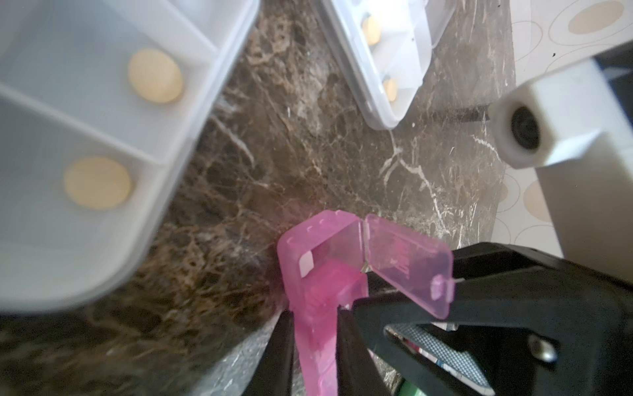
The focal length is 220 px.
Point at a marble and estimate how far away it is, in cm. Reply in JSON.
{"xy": [288, 157], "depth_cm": 9.5}
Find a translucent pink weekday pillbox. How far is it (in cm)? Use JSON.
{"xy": [326, 238], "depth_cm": 9.3}
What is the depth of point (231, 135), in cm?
7.7
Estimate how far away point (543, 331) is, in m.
0.07
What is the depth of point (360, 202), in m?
0.14
